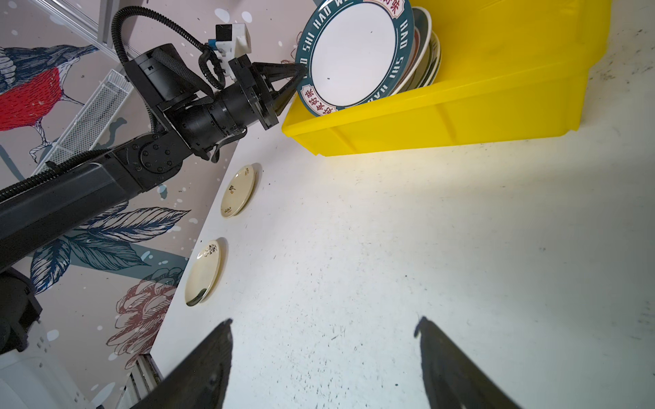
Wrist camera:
how far to strafe and how far to raise or lower to aim at the yellow bin at column 537, row 74
Round it. Spell it out.
Fifteen centimetres right; nine centimetres up
What's the forward offset of the yellow bin at column 537, row 74 from the fingertips along the tool axis? Round it. Spell it out.
Twelve centimetres
